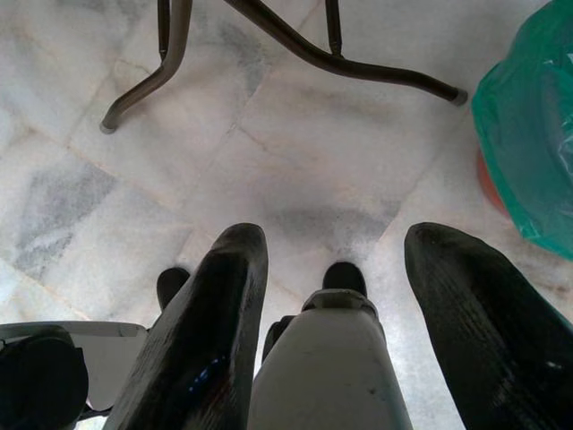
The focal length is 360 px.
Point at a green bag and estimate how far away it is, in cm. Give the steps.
Pixel: (528, 133)
Edges: (522, 25), (522, 235)
Size in the image = 235 - 25 = 210 px
Physical size ≈ 21.6 cm
Depth = focal length · physical size / size in the image = 360 · 21.6 / 210 = 37.0 cm
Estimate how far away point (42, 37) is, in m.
0.732
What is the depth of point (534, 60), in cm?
33.3
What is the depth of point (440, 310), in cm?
8.1
